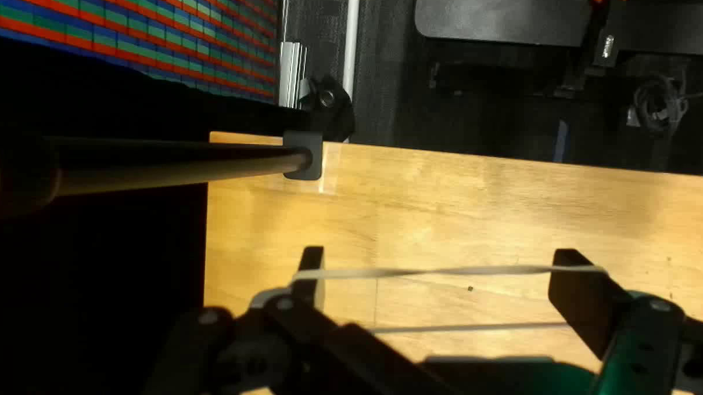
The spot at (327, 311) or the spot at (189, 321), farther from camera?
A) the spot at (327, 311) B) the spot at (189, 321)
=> A
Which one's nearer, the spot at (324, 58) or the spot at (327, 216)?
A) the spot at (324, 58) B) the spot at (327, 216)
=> B
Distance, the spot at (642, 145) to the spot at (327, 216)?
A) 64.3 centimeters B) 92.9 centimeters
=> B
